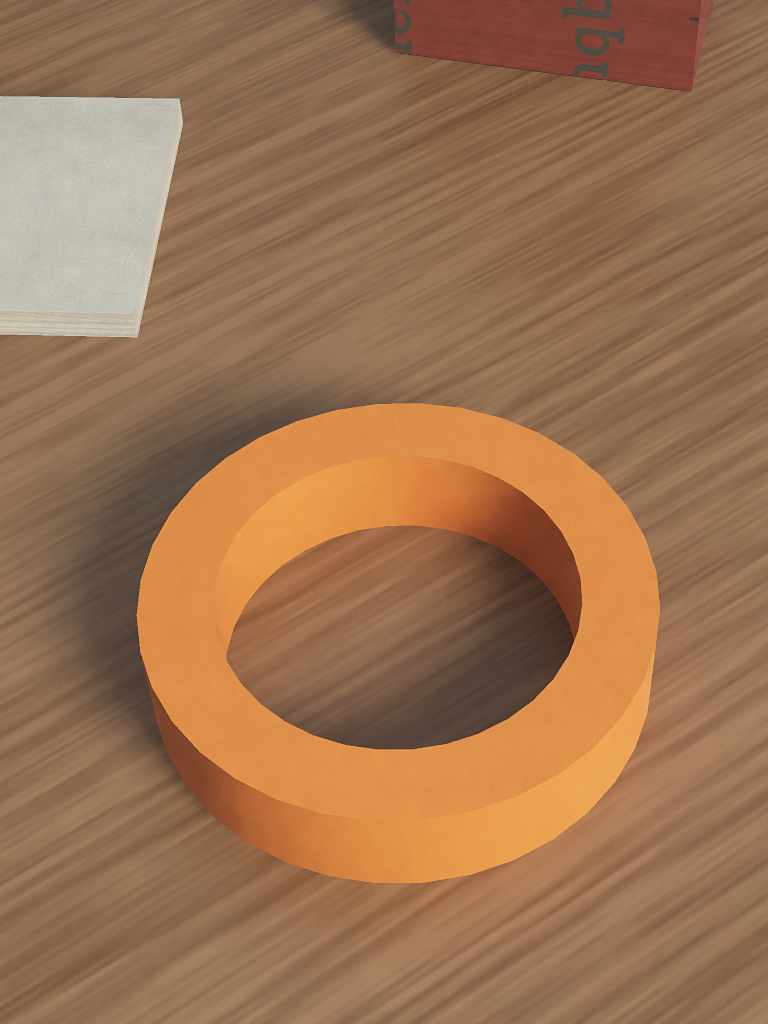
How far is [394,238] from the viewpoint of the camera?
0.496 meters

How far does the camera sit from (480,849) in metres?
0.370

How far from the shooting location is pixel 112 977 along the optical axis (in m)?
0.364

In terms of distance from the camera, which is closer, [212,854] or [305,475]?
[212,854]

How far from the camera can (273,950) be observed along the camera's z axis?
0.367 meters

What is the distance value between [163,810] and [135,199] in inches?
7.12

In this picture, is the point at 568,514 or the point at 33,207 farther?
the point at 33,207

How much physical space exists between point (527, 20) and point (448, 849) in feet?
0.846

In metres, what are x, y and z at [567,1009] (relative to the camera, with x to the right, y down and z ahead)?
(0.035, 0.094, 0.357)

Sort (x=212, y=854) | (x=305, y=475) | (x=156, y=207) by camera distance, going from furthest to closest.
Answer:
(x=156, y=207), (x=305, y=475), (x=212, y=854)

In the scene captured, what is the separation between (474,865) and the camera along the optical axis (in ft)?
1.225

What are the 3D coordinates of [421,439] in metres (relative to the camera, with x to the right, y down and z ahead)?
(0.008, -0.016, 0.418)

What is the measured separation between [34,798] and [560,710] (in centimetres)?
11.0

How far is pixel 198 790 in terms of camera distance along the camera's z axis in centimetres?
38.5

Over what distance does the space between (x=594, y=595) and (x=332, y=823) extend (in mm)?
73

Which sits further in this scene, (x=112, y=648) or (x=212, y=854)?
(x=112, y=648)

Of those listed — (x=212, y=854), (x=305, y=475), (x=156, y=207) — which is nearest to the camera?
(x=212, y=854)

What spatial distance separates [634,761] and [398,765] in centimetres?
5.6

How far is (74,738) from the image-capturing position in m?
0.400

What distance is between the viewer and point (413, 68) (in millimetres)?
542

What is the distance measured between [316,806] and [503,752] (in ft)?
0.123

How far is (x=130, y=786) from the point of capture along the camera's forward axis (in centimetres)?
39.2

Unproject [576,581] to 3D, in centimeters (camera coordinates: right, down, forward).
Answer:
(4.0, 1.5, 39.7)
